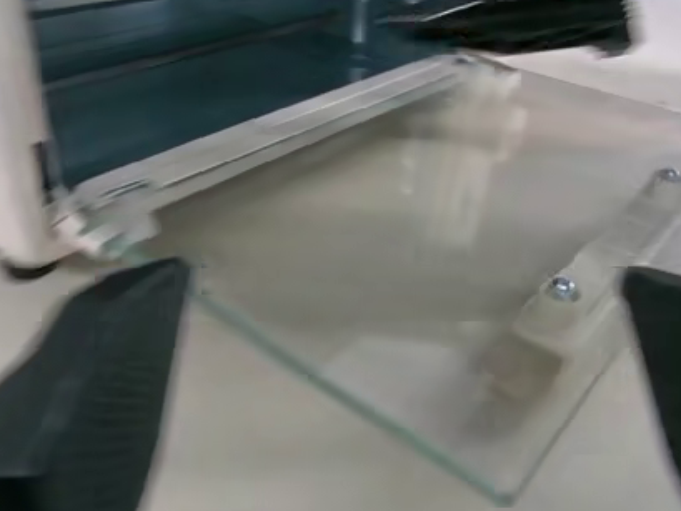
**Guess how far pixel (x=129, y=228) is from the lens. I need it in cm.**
Roughly 22.2cm

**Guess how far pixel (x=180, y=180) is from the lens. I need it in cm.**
Roughly 23.1cm

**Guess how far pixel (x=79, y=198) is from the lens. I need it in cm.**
Roughly 21.5cm

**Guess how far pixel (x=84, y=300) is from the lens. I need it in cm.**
Roughly 8.0cm

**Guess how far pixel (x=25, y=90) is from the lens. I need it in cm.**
Roughly 20.1cm

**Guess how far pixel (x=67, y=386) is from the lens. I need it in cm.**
Roughly 6.5cm

